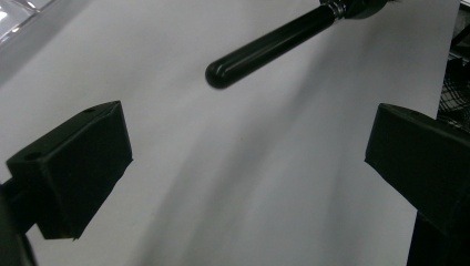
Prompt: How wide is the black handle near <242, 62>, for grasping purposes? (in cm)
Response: 1.0 cm.

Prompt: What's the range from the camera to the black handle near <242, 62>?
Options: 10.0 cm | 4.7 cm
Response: 10.0 cm

